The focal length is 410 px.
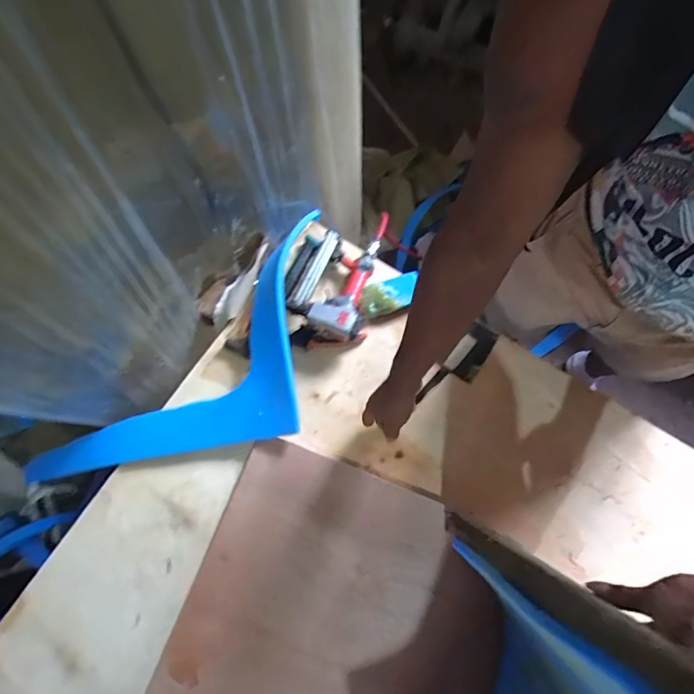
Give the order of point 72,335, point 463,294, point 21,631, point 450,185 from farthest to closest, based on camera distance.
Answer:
point 450,185, point 21,631, point 72,335, point 463,294

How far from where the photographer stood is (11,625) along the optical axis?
2.197 ft

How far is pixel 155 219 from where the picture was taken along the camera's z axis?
74.5 cm

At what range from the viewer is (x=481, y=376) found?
2.457ft

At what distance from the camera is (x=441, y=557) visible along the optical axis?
0.66m

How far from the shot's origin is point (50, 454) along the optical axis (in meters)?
0.78

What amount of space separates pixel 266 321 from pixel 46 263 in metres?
0.34

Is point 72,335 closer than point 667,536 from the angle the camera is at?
Yes

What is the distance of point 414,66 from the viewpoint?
1330 millimetres

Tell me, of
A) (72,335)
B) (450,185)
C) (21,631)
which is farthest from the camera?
(450,185)

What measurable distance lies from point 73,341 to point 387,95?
1.24 meters

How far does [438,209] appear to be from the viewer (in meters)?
1.30

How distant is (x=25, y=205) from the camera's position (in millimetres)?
428

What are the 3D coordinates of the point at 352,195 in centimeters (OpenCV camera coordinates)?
(1.4, -38.4, 104.1)

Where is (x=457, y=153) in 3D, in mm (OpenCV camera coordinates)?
(396, -687, 1458)

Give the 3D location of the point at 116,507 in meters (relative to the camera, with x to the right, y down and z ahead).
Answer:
(-0.395, 0.276, 0.697)

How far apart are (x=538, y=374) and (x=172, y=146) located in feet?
3.10

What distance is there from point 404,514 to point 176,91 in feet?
2.96

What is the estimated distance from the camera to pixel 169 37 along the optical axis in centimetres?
66.0

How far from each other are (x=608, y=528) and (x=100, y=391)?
0.90m

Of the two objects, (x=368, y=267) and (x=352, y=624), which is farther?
(x=368, y=267)

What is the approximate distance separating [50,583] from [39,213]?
613 millimetres

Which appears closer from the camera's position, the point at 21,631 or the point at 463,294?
the point at 463,294
